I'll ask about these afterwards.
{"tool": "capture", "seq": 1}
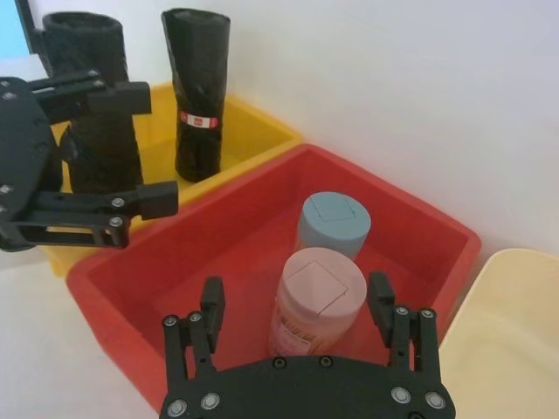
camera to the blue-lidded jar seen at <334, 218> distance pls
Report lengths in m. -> about 0.235 m
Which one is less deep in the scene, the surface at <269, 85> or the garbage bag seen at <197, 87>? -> the garbage bag seen at <197, 87>
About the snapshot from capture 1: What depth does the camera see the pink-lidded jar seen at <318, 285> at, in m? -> about 0.191 m
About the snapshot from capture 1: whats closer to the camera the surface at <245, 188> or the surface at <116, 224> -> the surface at <116, 224>
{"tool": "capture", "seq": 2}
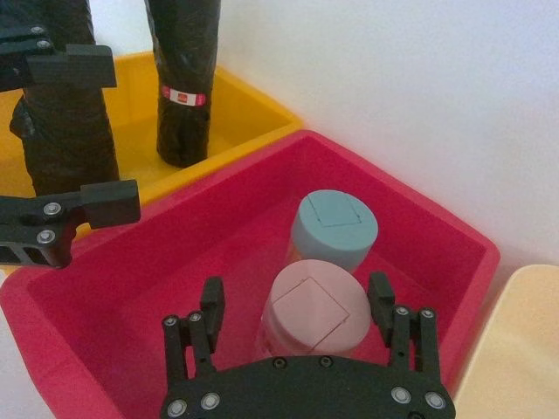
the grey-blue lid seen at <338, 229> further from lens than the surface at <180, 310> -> no
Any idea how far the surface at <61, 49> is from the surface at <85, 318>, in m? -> about 0.152 m
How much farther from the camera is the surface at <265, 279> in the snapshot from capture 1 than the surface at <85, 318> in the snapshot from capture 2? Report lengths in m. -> 0.088 m
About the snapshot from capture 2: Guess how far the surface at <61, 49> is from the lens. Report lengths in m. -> about 0.186 m
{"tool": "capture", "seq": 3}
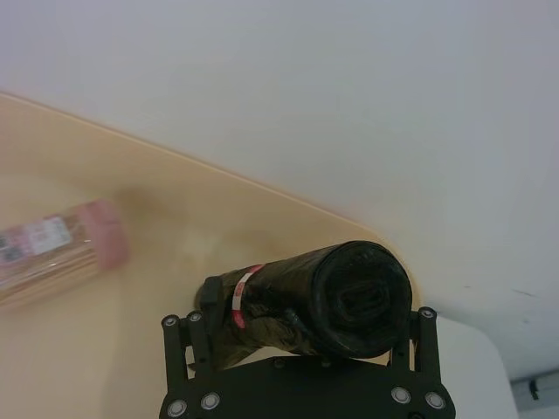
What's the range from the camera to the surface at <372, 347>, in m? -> about 0.095 m
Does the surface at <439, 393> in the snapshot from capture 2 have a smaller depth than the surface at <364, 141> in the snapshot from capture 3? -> yes
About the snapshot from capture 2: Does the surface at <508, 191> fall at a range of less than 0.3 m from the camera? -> yes
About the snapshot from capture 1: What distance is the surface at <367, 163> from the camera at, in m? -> about 0.328 m
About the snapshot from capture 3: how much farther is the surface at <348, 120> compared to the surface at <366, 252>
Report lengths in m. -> about 0.090 m
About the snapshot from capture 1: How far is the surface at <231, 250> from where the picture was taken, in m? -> about 0.302 m
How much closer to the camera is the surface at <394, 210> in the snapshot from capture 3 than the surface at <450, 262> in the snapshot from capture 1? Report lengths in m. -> 0.038 m
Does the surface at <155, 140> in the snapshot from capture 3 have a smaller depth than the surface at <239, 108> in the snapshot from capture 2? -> yes
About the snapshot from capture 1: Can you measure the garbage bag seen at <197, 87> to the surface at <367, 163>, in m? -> about 0.169 m
